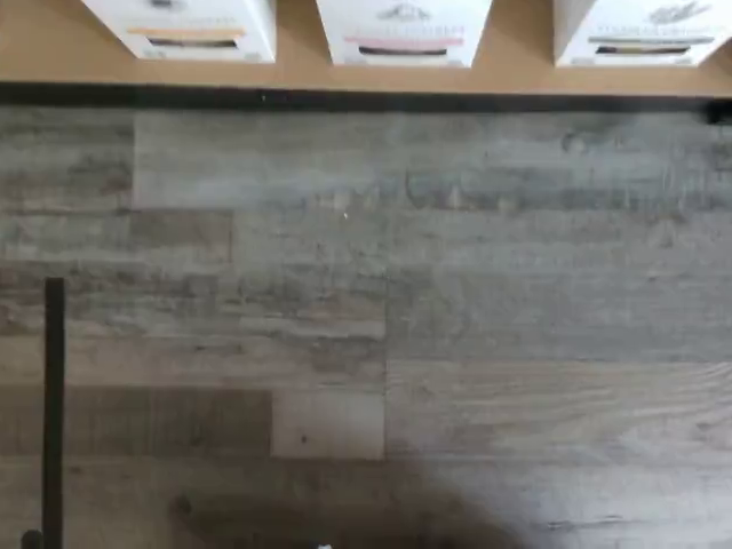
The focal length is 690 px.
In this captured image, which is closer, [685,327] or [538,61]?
[538,61]

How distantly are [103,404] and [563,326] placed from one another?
441 millimetres

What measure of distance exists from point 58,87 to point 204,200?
15.8 cm

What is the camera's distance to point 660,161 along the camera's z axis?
0.66 meters

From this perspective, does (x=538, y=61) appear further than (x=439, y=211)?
No

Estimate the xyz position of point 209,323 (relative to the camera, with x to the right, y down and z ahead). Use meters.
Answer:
(-0.159, 0.034, 0.660)

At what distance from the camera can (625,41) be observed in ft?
1.75

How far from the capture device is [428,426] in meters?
0.65

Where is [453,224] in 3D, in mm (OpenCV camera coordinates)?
(74, -60, 658)

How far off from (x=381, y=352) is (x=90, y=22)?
389mm

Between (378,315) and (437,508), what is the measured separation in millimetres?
187

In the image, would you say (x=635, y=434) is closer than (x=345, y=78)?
No

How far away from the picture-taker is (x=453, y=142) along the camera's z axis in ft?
2.18

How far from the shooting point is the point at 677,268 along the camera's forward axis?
25.58 inches

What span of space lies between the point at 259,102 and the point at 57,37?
17.8 cm

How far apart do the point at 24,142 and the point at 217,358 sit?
282 mm

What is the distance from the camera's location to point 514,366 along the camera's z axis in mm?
648

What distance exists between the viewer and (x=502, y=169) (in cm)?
66.0

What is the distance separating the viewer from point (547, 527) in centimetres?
63.9

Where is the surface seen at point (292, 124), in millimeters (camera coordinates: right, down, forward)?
(-81, -158, 669)

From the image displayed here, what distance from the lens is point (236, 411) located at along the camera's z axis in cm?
65.4
